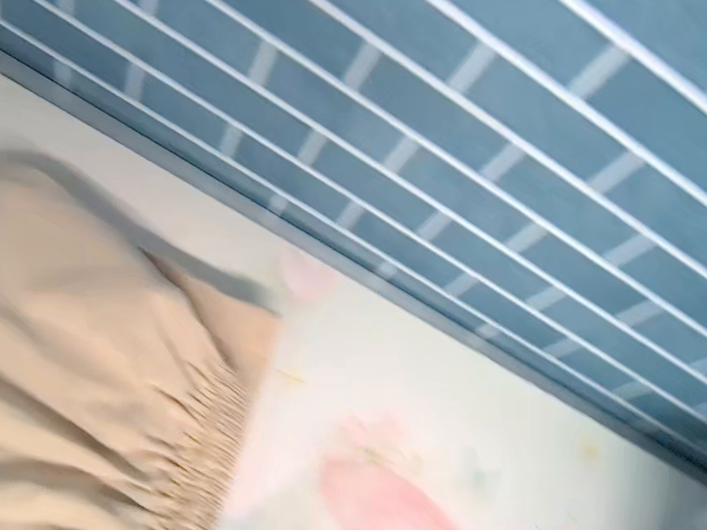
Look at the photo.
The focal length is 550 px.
depth check: the surface at (549, 237) vs the surface at (65, 34), which is farther
Answer in JSON.
=> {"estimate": "surface at (549, 237)"}
The surface at (258, 196) is how far from the camera, in mm? Answer in JSON.
=> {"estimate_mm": 489}
please estimate depth for the surface at (646, 265)
Use mm. Answer in JSON.
=> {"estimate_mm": 477}
How far off is the surface at (633, 247) from whoever took this picture, in mm? Answer in JSON.
=> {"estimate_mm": 465}
Depth to the surface at (325, 88), please. Use mm. Answer in JSON.
=> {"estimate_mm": 410}
Need depth of the surface at (694, 89) from the camera. Use mm. Answer in JSON.
=> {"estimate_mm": 366}
